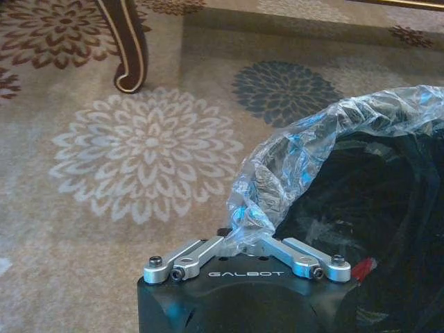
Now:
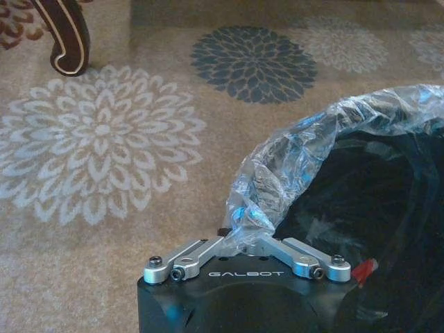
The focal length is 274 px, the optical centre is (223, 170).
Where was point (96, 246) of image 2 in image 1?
[140, 243]
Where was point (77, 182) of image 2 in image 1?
[127, 186]
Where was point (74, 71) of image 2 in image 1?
[131, 90]
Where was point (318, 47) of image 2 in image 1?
[348, 86]
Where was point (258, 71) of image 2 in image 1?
[292, 103]
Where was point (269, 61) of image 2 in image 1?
[303, 95]
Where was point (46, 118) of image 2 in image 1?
[104, 127]
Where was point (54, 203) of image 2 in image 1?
[107, 201]
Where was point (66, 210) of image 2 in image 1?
[117, 208]
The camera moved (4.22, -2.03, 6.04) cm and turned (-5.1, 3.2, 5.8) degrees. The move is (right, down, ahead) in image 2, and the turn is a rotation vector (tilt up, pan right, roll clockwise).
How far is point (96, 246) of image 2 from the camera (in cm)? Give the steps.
Match in image 1: (140, 243)
Lens distortion: small
With the camera's turn undone = (140, 243) rotated by (5.1, -3.2, -5.8) degrees = (132, 227)
Parallax in x = 132 − 96 = 36 px
Pixels from centre = 132 − 223 = -91 px
Depth = (focal length × move right − pixels from centre × move ahead) / parallax = (274 × 4.22 − (-91) × 6.04) / 36 = (1156.28 − (-549.64)) / 36 = 1705.92 / 36 = 47.4 cm
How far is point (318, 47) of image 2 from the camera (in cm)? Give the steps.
Match in image 1: (348, 86)
Lens distortion: small
With the camera's turn undone = (348, 86) rotated by (5.1, -3.2, -5.8) degrees = (323, 49)
Parallax in x = 323 − 318 = 5 px, too small to triangulate
Depth by eye ≈ 89.0 cm
